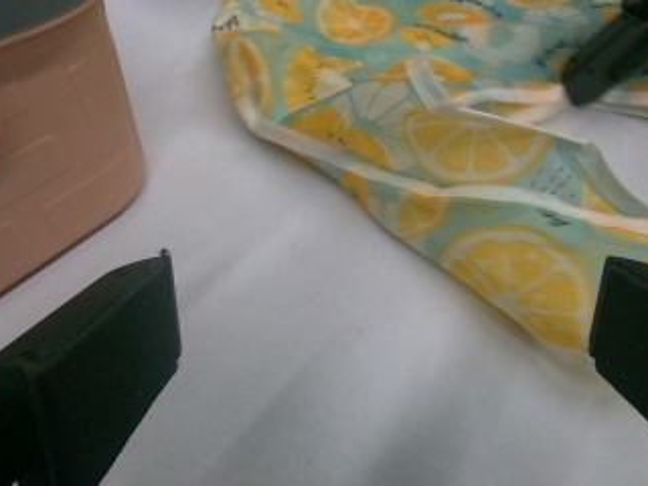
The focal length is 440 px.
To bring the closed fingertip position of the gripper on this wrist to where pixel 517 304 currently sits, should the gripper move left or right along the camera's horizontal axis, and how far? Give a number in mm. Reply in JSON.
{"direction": "right", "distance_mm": 47}

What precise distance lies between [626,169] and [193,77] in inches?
8.21

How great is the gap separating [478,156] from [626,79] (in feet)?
0.474

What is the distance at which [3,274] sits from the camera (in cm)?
13.9

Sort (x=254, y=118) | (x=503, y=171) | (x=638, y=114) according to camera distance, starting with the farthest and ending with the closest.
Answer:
(x=638, y=114) → (x=254, y=118) → (x=503, y=171)

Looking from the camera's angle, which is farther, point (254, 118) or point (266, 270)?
point (254, 118)

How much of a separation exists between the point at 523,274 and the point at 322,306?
0.216 ft

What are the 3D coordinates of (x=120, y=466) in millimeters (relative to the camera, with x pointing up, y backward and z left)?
(-59, -116, 53)

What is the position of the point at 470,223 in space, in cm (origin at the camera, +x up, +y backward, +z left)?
(0.6, -14.6, -5.0)

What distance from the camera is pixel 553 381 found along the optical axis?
0.437ft

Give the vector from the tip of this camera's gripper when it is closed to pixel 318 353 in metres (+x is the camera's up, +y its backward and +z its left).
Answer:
(-0.028, -0.025, 0.017)

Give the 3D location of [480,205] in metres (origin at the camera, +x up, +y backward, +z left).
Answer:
(0.012, -0.143, -0.052)

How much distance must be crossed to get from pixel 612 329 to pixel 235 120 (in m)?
0.170

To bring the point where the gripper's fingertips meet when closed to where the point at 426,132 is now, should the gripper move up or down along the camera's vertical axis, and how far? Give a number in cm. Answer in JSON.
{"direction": "up", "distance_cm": 4.6}

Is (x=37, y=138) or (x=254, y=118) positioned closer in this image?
(x=37, y=138)

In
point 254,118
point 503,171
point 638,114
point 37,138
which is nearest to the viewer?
point 37,138

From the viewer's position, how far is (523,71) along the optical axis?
0.229m

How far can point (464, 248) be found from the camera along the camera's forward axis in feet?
0.483

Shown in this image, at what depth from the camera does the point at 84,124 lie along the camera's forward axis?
0.131m

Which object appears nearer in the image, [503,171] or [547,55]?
[503,171]

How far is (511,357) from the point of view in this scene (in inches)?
5.41

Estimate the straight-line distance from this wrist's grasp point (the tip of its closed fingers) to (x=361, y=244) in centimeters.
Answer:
5.1

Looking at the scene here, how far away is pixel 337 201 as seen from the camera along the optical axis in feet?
0.573

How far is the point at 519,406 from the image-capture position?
0.128 m

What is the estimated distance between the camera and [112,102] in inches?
5.39

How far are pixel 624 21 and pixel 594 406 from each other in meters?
0.178

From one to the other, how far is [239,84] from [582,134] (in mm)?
162
